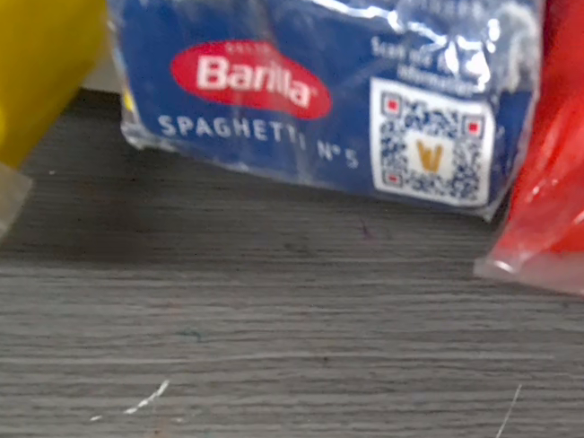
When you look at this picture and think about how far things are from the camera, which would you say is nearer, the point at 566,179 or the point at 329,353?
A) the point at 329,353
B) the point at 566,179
B
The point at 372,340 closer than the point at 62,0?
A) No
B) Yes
A
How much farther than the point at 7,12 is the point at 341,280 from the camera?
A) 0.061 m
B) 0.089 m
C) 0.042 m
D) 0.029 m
A
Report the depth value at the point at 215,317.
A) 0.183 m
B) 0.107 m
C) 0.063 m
A
